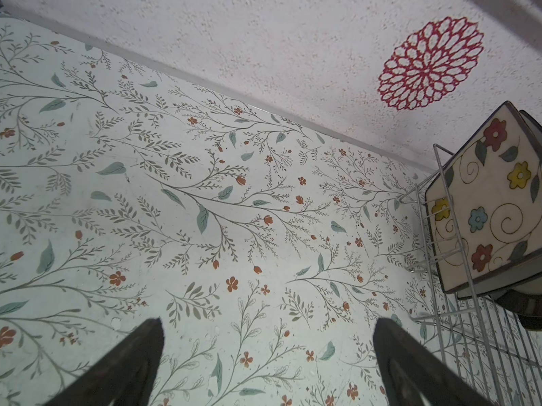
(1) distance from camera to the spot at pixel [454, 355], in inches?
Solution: 14.7 in.
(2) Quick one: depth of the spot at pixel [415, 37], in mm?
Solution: 398 mm.
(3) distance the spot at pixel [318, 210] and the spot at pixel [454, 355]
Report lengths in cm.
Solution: 31.0 cm.
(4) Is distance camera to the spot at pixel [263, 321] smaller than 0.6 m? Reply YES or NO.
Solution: YES.
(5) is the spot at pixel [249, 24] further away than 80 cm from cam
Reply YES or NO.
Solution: NO.
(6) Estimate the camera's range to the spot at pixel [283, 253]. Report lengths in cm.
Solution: 33.7 cm.
